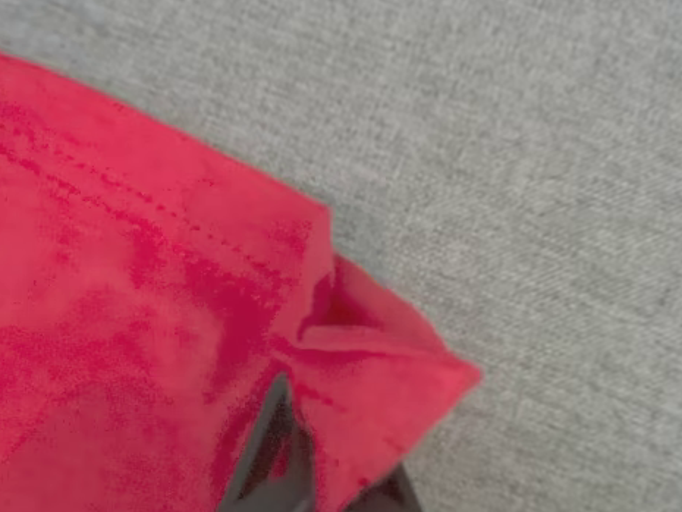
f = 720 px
In this image, the depth of the surface at column 170, row 41 is roughly 5.0 inches.
The distance between the camera and the surface at column 496, row 178 comes out to 5.0 inches.
The estimated depth of the surface at column 151, row 454 from the camera is 4.5 inches.
The segment joining the surface at column 167, row 483 and the surface at column 308, row 322 has a length of 1.4 inches.
